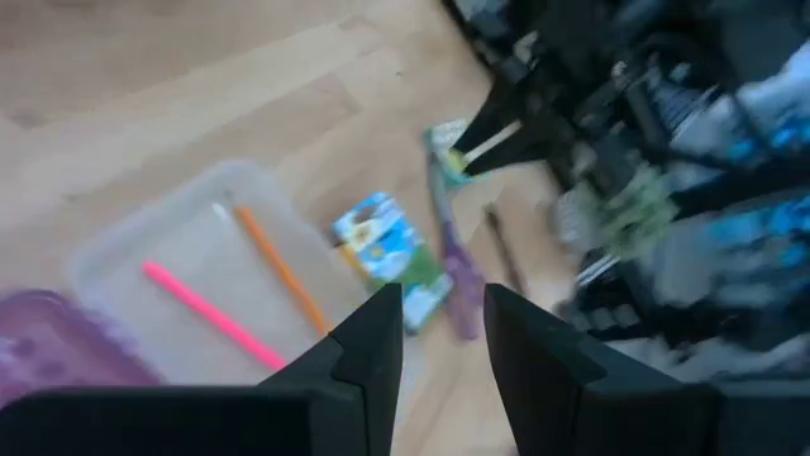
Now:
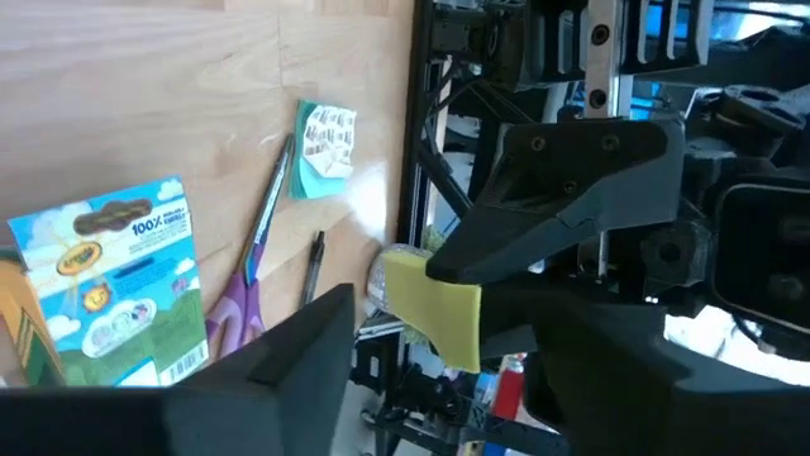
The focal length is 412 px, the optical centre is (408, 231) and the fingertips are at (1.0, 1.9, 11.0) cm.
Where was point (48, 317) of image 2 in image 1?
[362, 262]
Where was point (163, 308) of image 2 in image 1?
[410, 254]
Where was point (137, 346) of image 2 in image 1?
[407, 275]
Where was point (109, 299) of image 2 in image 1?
[383, 252]
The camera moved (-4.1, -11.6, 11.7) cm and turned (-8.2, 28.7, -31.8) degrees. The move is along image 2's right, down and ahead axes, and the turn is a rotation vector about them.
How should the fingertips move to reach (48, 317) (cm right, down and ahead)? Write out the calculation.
In image 1: (362, 262)
Lens distortion: small
Without the rotation = (362, 262) rotated by (8.2, -28.7, 31.8) degrees = (136, 104)
Parallax in y = 104 - 317 = -213 px
Pixels from centre = 104 - 231 = -127 px
Depth = (focal length × move down - pixels from centre × move ahead) / parallax = (412 × (-11.6) - (-127) × 11.7) / (-213) = (-4779.2 - (-1485.9)) / (-213) = -3293.3 / (-213) = 15.5 cm
Right of the camera = (x - centre x) × depth / focal length = (48 - 408) × 15.5 / 412 = -13.5 cm
Down from the camera = (y - centre y) × depth / focal length = (317 - 231) × 15.5 / 412 = 3.2 cm
From the fingertips = (right, down, depth) - fingertips = (-13.5, 3.2, 15.5) - (1.0, 1.9, 11.0) = (-14.5, 1.3, 4.5) cm
Is that point where the fingertips would close? no
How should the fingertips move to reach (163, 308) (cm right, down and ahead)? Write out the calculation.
In image 1: (410, 254)
Lens distortion: small
Without the rotation = (410, 254) rotated by (8.2, -28.7, 31.8) degrees = (199, 131)
Parallax in y = 131 - 308 = -177 px
Pixels from centre = 131 - 231 = -100 px
Depth = (focal length × move down - pixels from centre × move ahead) / parallax = (412 × (-11.6) - (-100) × 11.7) / (-177) = (-4779.2 - (-1170)) / (-177) = -3609.2 / (-177) = 20.4 cm
Right of the camera = (x - centre x) × depth / focal length = (163 - 408) × 20.4 / 412 = -12.1 cm
Down from the camera = (y - centre y) × depth / focal length = (308 - 231) × 20.4 / 412 = 3.8 cm
From the fingertips = (right, down, depth) - fingertips = (-12.1, 3.8, 20.4) - (1.0, 1.9, 11.0) = (-13.1, 1.9, 9.4) cm
Is that point where the fingertips would close? no
